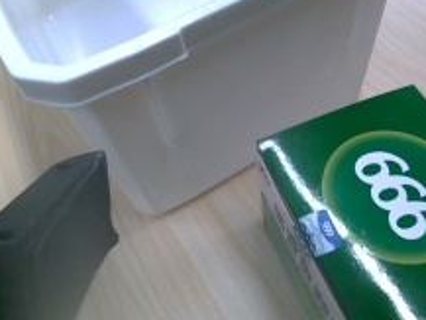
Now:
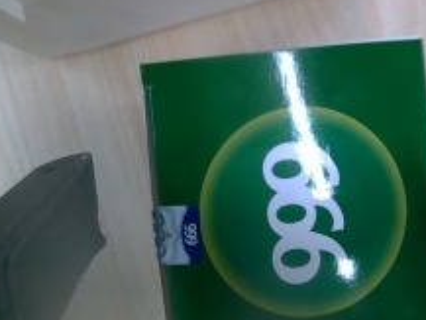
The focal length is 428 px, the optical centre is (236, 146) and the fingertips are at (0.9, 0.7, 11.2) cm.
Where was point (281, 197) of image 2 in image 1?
[377, 186]
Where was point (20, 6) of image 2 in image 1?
[171, 138]
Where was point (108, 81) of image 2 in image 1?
[207, 222]
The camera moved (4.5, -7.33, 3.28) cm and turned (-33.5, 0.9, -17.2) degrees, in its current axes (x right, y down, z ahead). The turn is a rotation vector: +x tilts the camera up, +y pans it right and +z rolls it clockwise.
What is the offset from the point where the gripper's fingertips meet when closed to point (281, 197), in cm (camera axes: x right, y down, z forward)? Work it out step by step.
In image 1: (377, 186)
Lens distortion: small
Without the rotation = (377, 186) rotated by (33.5, -0.9, 17.2) degrees = (403, -32)
Shift in y = -32 - 197 = -229 px
Pixels from centre = -32 - 146 = -178 px
Depth = (focal length * move down - pixels from centre * move ahead) / shift = (428 * (-7.33) - (-178) * 3.28) / (-229) = (-3137.24 - (-583.84)) / (-229) = -2553.4 / (-229) = 11.2 cm
Right of the camera = (x - centre x) * depth / focal length = (281 - 236) * 11.2 / 428 = 1.2 cm
Down from the camera = (y - centre y) * depth / focal length = (197 - 146) * 11.2 / 428 = 1.3 cm
From the fingertips = (right, down, depth) - fingertips = (1.2, 1.3, 11.2) - (0.9, 0.7, 11.2) = (0.3, 0.6, 0.0) cm
Between the fingers? yes
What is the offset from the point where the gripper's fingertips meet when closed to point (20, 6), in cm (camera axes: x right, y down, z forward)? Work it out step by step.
In image 1: (171, 138)
Lens distortion: small
Without the rotation = (171, 138) rotated by (33.5, -0.9, 17.2) degrees = (199, -172)
Shift in x = 199 - 20 = 179 px
Pixels from centre = 199 - 236 = -37 px
Depth = (focal length * move right - pixels from centre * move ahead) / shift = (428 * 4.5 - (-37) * 3.28) / 179 = (1926 - (-121.36)) / 179 = 2047.36 / 179 = 11.4 cm
Right of the camera = (x - centre x) * depth / focal length = (20 - 236) * 11.4 / 428 = -5.8 cm
Down from the camera = (y - centre y) * depth / focal length = (6 - 146) * 11.4 / 428 = -3.7 cm
From the fingertips = (right, down, depth) - fingertips = (-5.8, -3.7, 11.4) - (0.9, 0.7, 11.2) = (-6.7, -4.4, 0.2) cm
Between the fingers? no
